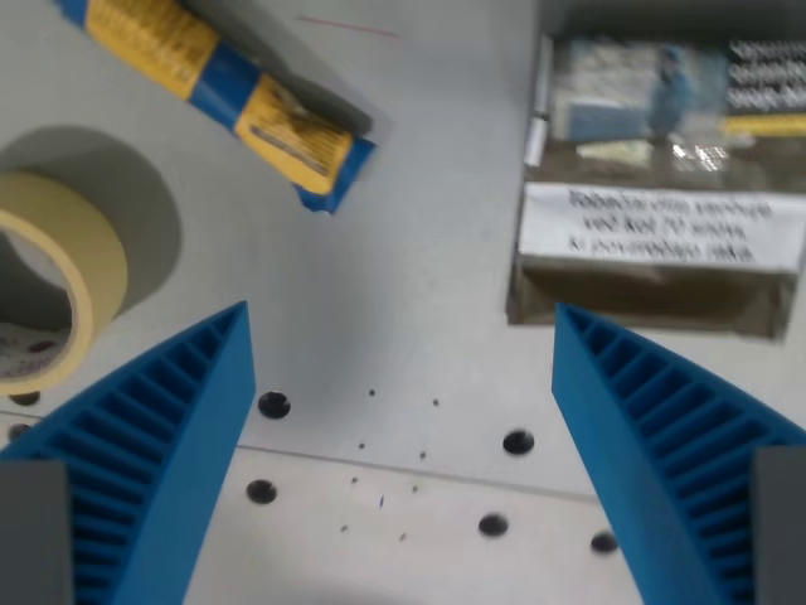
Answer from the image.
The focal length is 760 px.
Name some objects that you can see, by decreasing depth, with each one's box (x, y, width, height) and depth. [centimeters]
1. brown tobacco pouch: [508, 139, 298, 200], 39.3 cm
2. beige masking tape roll: [0, 173, 128, 222], 34.1 cm
3. yellow blue snack bar: [57, 0, 317, 213], 31.3 cm

